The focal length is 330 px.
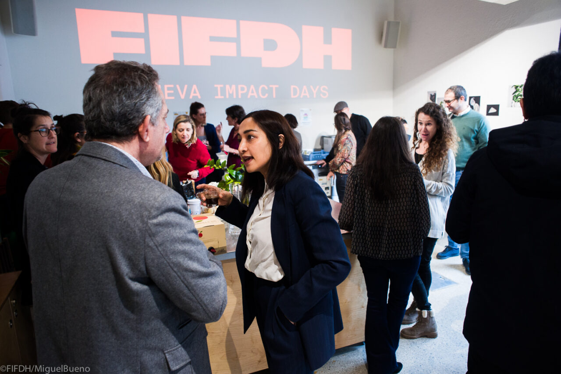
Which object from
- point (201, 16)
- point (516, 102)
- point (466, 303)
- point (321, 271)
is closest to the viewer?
point (321, 271)

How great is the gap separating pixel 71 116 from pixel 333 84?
4.44 metres

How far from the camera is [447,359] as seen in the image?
2.05 metres

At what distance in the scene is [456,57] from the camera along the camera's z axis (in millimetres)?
4824

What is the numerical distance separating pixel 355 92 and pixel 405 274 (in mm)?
4883

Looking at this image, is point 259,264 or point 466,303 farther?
point 466,303

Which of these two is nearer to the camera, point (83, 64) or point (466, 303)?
point (466, 303)

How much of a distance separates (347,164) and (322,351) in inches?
119

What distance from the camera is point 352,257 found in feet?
6.66

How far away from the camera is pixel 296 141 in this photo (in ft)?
4.42

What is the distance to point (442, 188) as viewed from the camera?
7.18 ft

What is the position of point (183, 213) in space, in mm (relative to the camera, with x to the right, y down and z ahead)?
(-223, 61, 762)

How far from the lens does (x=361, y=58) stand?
598 centimetres

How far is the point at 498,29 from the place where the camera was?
414 centimetres

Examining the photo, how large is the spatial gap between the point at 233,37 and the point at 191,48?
0.65 meters

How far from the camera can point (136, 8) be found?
4492mm

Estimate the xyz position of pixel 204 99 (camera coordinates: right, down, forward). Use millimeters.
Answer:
(-1156, -1322, 5004)

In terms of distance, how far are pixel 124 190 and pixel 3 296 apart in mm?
1076

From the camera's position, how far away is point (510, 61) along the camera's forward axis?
404 centimetres

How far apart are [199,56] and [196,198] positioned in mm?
3463

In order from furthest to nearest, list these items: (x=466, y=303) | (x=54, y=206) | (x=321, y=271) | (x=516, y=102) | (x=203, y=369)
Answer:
(x=516, y=102), (x=466, y=303), (x=321, y=271), (x=203, y=369), (x=54, y=206)

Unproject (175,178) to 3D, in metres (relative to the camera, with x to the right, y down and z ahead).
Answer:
(-0.69, -0.05, 2.17)

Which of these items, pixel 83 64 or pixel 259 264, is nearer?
pixel 259 264
